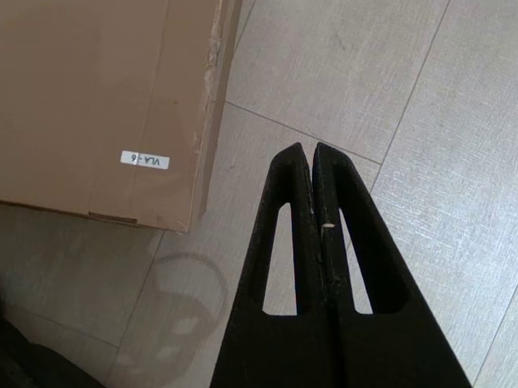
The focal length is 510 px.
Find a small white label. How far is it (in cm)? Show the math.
Location: (135, 158)
Edge pixels: (121, 156), (168, 163)
Apparent span = √((168 - 121)² + (163 - 156)²) = 48 px
True span ≈ 4.2 cm
Depth = focal length × true span / apparent span = 510 × 4.2 / 48 = 44.6 cm
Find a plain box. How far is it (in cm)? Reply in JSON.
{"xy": [27, 39], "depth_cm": 44.9}
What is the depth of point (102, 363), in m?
0.639
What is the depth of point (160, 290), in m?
0.637
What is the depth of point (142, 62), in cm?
45.3
